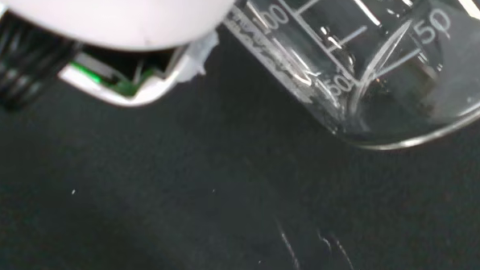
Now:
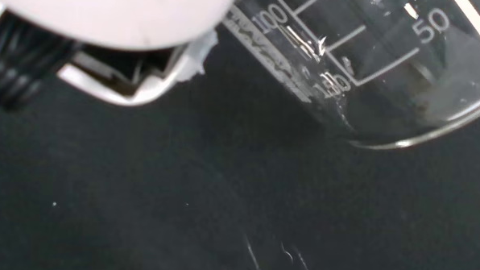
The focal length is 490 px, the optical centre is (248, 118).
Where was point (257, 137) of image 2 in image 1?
[284, 119]
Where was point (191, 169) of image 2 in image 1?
[216, 153]
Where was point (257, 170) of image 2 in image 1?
[286, 153]
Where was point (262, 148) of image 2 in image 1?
[291, 130]
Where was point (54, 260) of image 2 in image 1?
[76, 250]
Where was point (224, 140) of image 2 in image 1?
[249, 123]
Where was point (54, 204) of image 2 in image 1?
[73, 192]
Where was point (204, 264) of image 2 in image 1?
[236, 253]
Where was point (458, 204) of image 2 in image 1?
out of view
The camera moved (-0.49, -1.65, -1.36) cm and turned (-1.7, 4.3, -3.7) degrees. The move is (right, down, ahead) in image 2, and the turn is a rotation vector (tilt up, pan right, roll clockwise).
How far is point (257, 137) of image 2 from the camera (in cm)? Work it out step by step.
Same point in image 1: (284, 119)
Lens distortion: small
Without the rotation = (284, 119) rotated by (1.7, -4.3, 3.7) degrees = (248, 106)
Disparity in y = 106 - 137 = -31 px
Pixels from centre = 106 - 118 = -12 px
Depth = (focal length × move down - pixels from centre × move ahead) / disparity = (490 × (-1.65) - (-12) × (-1.36)) / (-31) = (-808.5 - 16.32) / (-31) = -824.82 / (-31) = 26.6 cm
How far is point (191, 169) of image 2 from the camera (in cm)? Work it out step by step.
Same point in image 1: (216, 153)
Lens distortion: small
Without the rotation = (216, 153) rotated by (1.7, -4.3, 3.7) degrees = (177, 135)
Disparity in y = 135 - 169 = -34 px
Pixels from centre = 135 - 118 = 17 px
Depth = (focal length × move down - pixels from centre × move ahead) / disparity = (490 × (-1.65) - 17 × (-1.36)) / (-34) = (-808.5 - (-23.12)) / (-34) = -785.38 / (-34) = 23.1 cm
